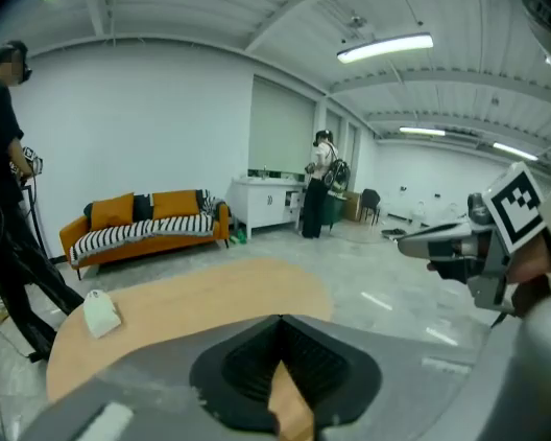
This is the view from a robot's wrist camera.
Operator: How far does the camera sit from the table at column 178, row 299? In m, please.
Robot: It's about 0.448 meters away.
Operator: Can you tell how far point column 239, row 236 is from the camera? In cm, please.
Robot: Somewhere near 202.9 centimeters.
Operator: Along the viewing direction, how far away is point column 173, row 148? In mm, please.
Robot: That's 1677 millimeters.
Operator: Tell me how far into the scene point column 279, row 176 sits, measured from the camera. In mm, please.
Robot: About 2872 millimeters from the camera.
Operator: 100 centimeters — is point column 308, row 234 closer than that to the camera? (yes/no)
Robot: No
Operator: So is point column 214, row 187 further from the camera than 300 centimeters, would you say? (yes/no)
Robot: No
